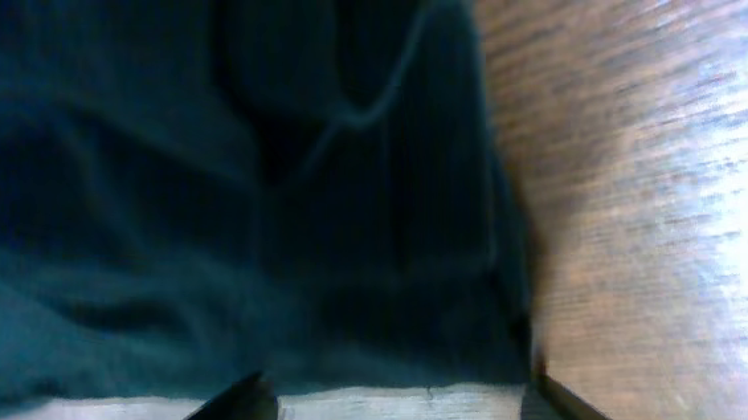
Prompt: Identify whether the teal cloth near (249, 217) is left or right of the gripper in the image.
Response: For the teal cloth, it's left.

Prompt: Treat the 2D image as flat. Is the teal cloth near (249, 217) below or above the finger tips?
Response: In the 2D image, the teal cloth near (249, 217) is above the finger tips.

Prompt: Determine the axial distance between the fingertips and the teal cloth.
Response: 0.011 metres in the pointing direction.

